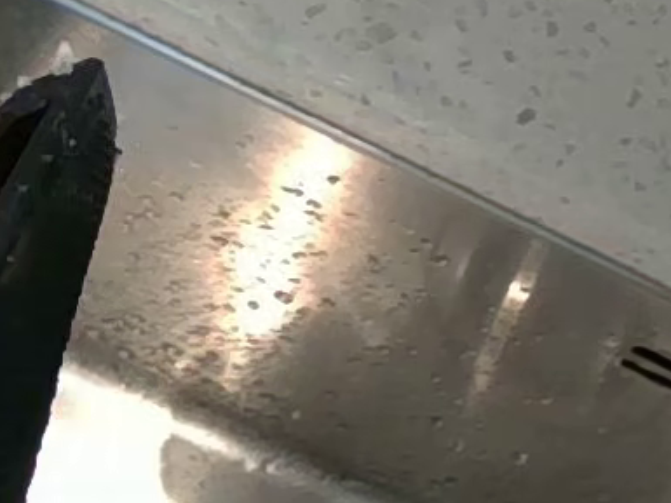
1. which one is more distant the spot at 450,86 or the spot at 77,216
The spot at 450,86.
2. which one is more distant the spot at 210,392 or the spot at 459,72
The spot at 210,392.
3. which one is more distant the spot at 44,350 or the spot at 546,58
The spot at 546,58.
